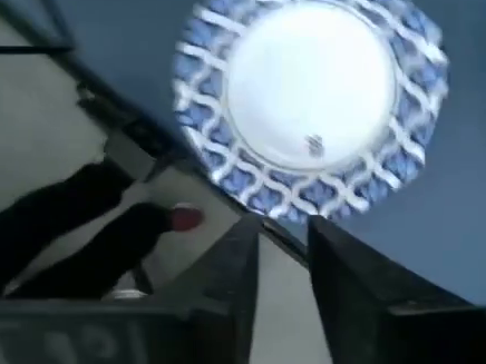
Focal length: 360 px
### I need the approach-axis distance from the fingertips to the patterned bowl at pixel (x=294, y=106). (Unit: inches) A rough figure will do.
Approx. 7 in.

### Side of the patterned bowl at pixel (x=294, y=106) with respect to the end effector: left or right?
Right.

